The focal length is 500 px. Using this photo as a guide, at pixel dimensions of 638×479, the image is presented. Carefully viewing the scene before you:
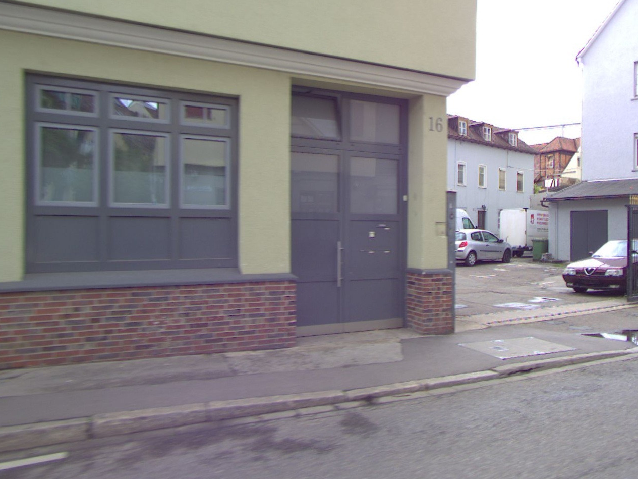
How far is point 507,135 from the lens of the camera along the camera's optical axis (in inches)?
1351

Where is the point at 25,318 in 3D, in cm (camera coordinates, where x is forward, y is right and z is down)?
(528, -292, 75)

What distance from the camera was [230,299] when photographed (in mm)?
6017

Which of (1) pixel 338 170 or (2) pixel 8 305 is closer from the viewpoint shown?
(2) pixel 8 305

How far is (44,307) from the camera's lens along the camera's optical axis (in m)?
5.33

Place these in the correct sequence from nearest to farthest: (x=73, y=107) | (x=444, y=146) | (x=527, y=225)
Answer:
1. (x=73, y=107)
2. (x=444, y=146)
3. (x=527, y=225)

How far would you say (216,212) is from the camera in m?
6.15

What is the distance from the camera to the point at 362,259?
709cm

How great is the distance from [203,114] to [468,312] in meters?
5.63

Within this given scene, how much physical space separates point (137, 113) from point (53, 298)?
84.1 inches

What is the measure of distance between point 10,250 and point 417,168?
5.00 metres

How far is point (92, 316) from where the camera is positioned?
5.42m

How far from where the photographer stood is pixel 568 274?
40.2 ft

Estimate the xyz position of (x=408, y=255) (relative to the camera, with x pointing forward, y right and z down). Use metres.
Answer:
(7.31, 1.34, 0.23)

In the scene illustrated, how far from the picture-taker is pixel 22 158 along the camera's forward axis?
543 cm

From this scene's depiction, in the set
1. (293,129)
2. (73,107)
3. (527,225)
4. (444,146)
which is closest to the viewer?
(73,107)

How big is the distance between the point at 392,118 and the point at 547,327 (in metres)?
4.03

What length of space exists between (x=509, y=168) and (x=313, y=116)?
30.9 m

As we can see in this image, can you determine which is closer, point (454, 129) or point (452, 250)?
point (452, 250)

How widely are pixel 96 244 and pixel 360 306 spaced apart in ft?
11.4

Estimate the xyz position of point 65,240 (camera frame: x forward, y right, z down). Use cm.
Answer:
(559, -270, 0)

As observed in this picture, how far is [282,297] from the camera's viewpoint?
6.25 m

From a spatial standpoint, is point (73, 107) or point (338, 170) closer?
point (73, 107)
